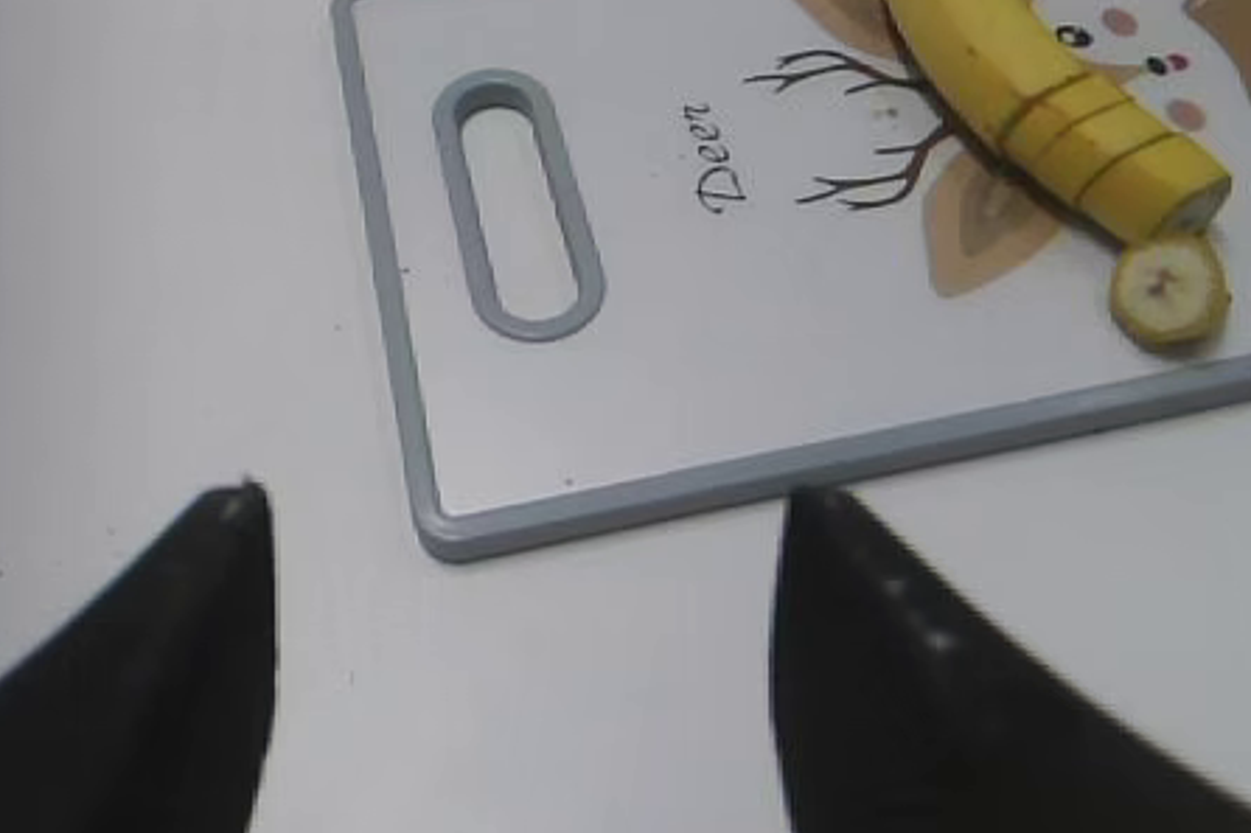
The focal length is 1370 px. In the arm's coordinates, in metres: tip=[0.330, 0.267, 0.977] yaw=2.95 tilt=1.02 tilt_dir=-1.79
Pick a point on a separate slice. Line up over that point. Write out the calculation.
Separate slice: at (1176, 293)
Spot straight below the gripper: below the picture
Offset right in the picture: about 0.187 m
Offset up in the picture: about 0.167 m
Picture right, in the arm's axes = (cos(yaw), sin(yaw)) = (cos(2.95), sin(2.95)) = (-0.982, 0.190)
Picture up, in the arm's axes = (-sin(yaw), cos(yaw)) = (-0.190, -0.982)
Move = offset right * picture right + offset up * picture up = 0.187 * (-0.982, 0.190) + 0.167 * (-0.190, -0.982) = (-0.215, -0.128) m
Target = tip + move = (0.330, 0.267) + (-0.215, -0.128) = (0.115, 0.139) m
Distance to move = sqrt((-0.215)^2 + (-0.128)^2) = 0.250 m
Lined up to begin with (within 0.02 m)? 0.250 >= 0.02, so no
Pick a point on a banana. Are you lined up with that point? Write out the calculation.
Banana: at (999, 46)
Spot straight below the gripper: below the picture
Offset right in the picture: about 0.150 m
Offset up in the picture: about 0.244 m
Picture right, in the arm's axes = (cos(yaw), sin(yaw)) = (cos(2.95), sin(2.95)) = (-0.982, 0.190)
Picture up, in the arm's axes = (-sin(yaw), cos(yaw)) = (-0.190, -0.982)
Move = offset right * picture right + offset up * picture up = 0.150 * (-0.982, 0.190) + 0.244 * (-0.190, -0.982) = (-0.194, -0.211) m
Target = tip + move = (0.330, 0.267) + (-0.194, -0.211) = (0.136, 0.056) m
Distance to move = sqrt((-0.194)^2 + (-0.211)^2) = 0.287 m
Lined up (within 0.02 m)? 0.287 >= 0.02, so no
